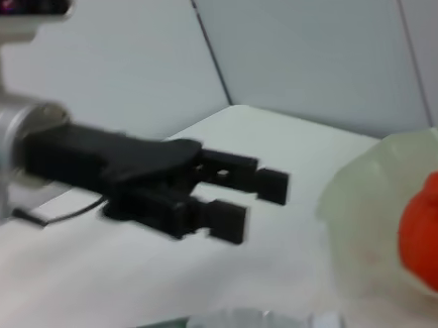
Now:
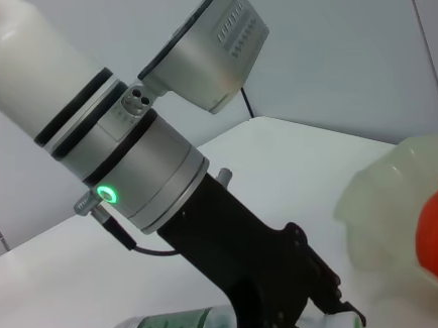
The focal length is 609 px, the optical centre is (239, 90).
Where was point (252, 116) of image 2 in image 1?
[231, 103]
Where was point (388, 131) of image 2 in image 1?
[368, 125]
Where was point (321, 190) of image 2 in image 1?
[302, 184]
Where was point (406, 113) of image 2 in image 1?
[387, 108]
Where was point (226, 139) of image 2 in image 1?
[205, 129]
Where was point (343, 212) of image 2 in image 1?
[326, 211]
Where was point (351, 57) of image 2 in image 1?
[334, 50]
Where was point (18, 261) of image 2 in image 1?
out of view
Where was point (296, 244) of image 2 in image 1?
moved
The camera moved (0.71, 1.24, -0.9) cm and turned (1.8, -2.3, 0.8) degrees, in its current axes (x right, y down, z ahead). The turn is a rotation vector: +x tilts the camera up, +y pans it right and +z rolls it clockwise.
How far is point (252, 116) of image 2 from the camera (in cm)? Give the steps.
Same point in image 1: (231, 103)
Lens distortion: small
Without the rotation = (231, 103) rotated by (-1.8, 2.3, -0.8) degrees = (256, 122)
Parallax in y = 122 − 116 = 6 px, too small to triangulate
Estimated depth ≈ 99.3 cm
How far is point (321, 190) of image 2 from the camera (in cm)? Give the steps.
Same point in image 1: (302, 184)
Lens distortion: small
Without the rotation = (302, 184) rotated by (-1.8, 2.3, -0.8) degrees = (329, 203)
Parallax in y = 203 − 190 = 13 px
Pixels from centre = 203 − 90 = 113 px
Depth = (focal length × move down − pixels from centre × move ahead) ÷ parallax = (609 × 1.24 − 113 × (-0.9)) ÷ 13 = (755.16 − (-101.7)) ÷ 13 = 856.86 ÷ 13 = 65.9 cm
